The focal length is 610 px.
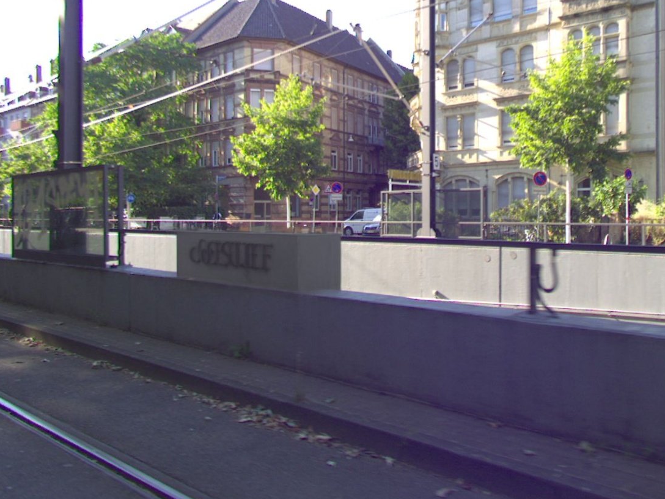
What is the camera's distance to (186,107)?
189ft

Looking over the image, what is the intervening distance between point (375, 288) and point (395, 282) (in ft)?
2.21

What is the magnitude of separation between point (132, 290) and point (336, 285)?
9.58m

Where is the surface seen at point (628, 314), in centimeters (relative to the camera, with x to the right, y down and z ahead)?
(540, 118, 1063)

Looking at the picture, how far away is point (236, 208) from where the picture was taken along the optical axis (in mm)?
52246

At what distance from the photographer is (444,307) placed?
45.1 feet

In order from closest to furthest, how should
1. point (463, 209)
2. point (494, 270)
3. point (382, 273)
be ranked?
1. point (494, 270)
2. point (463, 209)
3. point (382, 273)

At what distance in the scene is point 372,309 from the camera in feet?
50.4

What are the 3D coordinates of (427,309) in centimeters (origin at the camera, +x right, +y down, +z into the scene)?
(221, 134, 1404)

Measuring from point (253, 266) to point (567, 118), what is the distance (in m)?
12.1

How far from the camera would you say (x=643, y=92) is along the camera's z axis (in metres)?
27.4

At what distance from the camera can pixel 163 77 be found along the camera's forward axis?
51.9m

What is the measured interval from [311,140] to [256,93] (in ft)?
65.1

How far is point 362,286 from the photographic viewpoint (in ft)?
51.0

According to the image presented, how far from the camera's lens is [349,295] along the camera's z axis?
15.9 metres

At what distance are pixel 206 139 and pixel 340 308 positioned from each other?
42.1m

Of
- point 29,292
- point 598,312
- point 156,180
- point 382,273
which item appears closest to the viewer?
point 29,292

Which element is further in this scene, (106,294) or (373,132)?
(373,132)

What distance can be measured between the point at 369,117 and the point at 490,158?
100 feet

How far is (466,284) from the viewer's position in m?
13.2

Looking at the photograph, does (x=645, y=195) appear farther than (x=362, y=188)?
No

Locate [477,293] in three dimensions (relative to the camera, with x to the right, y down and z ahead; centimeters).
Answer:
(315, 95, 1304)

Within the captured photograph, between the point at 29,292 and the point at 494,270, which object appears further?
the point at 494,270
